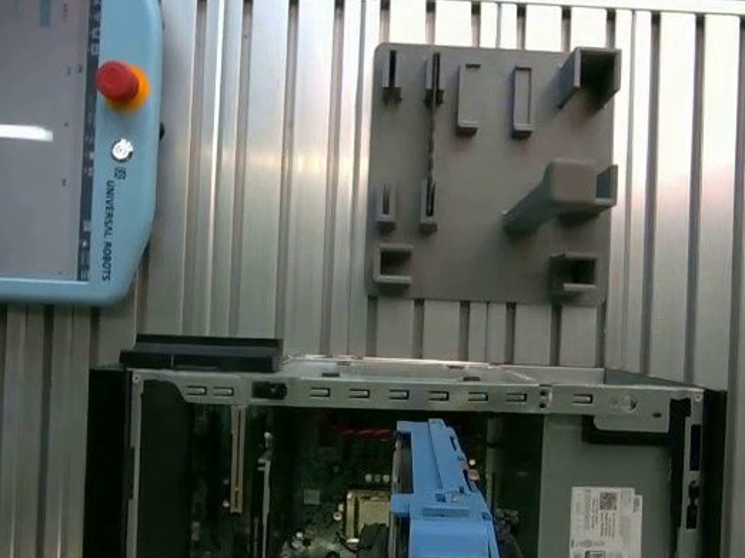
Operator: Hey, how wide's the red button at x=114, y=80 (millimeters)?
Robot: Approx. 31 mm
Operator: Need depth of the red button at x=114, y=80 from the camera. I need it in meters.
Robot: Approx. 0.423 m
